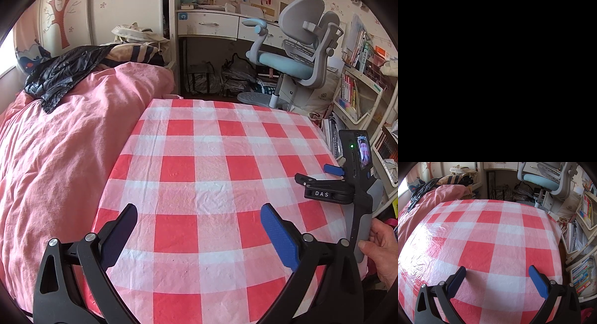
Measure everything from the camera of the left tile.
Input: Could you work out the distance between the point at <126, 155> and the point at <329, 144>? Use mm. Digits only.
Output: 1052
Input: what depth is the point at <276, 178> at
Use mm. Digits only.
Output: 255
Input: Tell me the distance from the viewpoint to the point at <246, 171>. Use mm. Digits only.
Output: 264
Input: distance from camera to the point at <329, 144>? Use mm. Digits only.
Output: 693
Input: ok so the point at <244, 84> and the point at <126, 155>, which one is further away from the camera in this shot
Output: point at <244, 84>
Input: How far off is the point at <244, 84> from the point at <171, 240>? Use mm. Digits only.
Output: 1304
